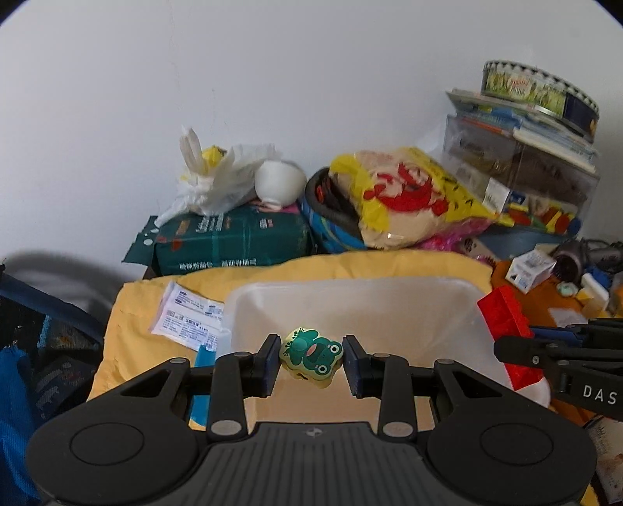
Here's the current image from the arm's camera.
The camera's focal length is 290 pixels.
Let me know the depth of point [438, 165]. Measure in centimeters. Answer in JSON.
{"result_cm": 48.4}
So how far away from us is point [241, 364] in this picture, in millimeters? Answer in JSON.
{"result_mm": 104}
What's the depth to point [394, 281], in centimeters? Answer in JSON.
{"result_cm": 29.5}
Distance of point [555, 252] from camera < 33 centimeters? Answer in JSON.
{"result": false}
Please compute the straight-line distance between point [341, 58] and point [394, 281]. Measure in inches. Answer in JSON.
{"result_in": 18.7}
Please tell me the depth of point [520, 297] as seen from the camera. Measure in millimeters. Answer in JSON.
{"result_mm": 385}
